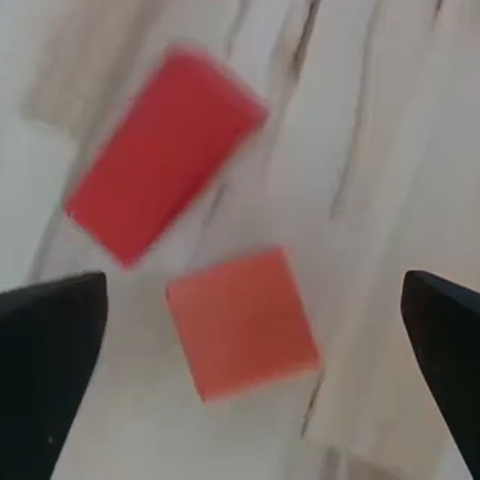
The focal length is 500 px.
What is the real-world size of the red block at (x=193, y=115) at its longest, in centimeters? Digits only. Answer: 6.1
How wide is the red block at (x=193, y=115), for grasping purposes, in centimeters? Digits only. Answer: 2.9
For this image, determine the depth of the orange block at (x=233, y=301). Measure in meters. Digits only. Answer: 0.115
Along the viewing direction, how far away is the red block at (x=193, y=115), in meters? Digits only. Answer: 0.130
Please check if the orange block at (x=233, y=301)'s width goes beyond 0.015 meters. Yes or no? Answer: Yes
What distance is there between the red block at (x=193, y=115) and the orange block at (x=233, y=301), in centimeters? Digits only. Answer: 5.0
